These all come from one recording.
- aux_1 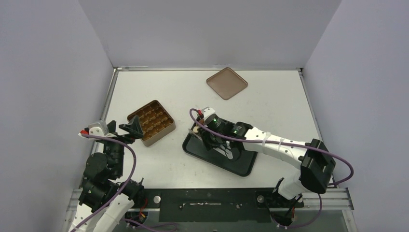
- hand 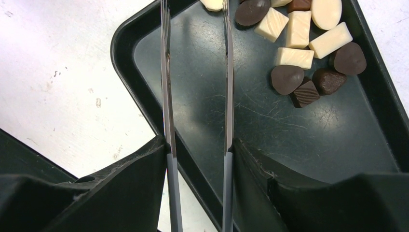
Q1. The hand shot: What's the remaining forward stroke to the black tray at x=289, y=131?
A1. 6.3 centimetres

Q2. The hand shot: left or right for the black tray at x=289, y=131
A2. right

